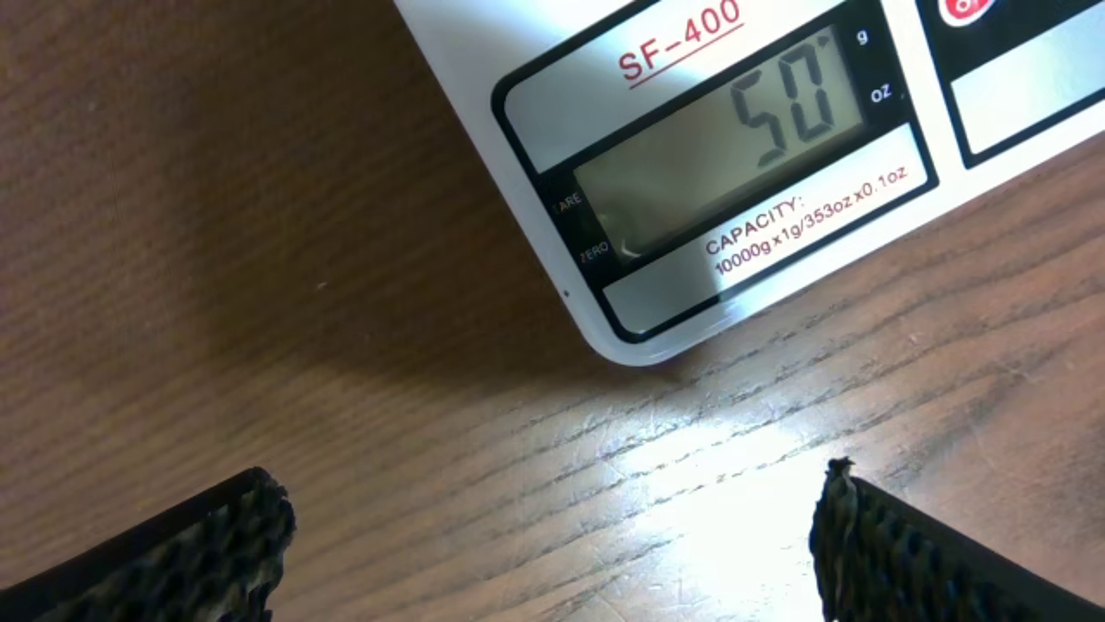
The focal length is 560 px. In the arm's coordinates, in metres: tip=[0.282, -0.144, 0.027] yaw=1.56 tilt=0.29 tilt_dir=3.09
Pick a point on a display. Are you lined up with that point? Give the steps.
Display: pixel (762, 123)
Spot straight below the gripper: (547, 426)
Error right in the image ≈ 0.038 m
Error up in the image ≈ 0.065 m
Image right, in the arm's axes = (cos(yaw), sin(yaw)) = (cos(1.56), sin(1.56)) = (0.011, 1.000)
Image up, in the arm's axes = (-sin(yaw), cos(yaw)) = (-1.000, 0.011)
Move = error right * image right + error up * image up = 0.038 * (0.011, 1.000) + 0.065 * (-1.000, 0.011) = (-0.065, 0.039) m
New position = tip + move = (0.282, -0.144) + (-0.065, 0.039) = (0.217, -0.105) m
Distance to move = sqrt((-0.065)^2 + 0.039^2) = 0.076 m
Lined up (within 0.02 m)? 0.076 >= 0.02, so no
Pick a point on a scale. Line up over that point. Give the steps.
Scale: pixel (722, 139)
Spot straight below the gripper: (547, 426)
Error right in the image ≈ 0.031 m
Error up in the image ≈ 0.063 m
Image right, in the arm's axes = (cos(yaw), sin(yaw)) = (cos(1.56), sin(1.56)) = (0.011, 1.000)
Image up, in the arm's axes = (-sin(yaw), cos(yaw)) = (-1.000, 0.011)
Move = error right * image right + error up * image up = 0.031 * (0.011, 1.000) + 0.063 * (-1.000, 0.011) = (-0.063, 0.032) m
New position = tip + move = (0.282, -0.144) + (-0.063, 0.032) = (0.219, -0.112) m
Distance to move = sqrt((-0.063)^2 + 0.032^2) = 0.071 m
Lined up before the move (within 0.02 m)? 0.071 >= 0.02, so no
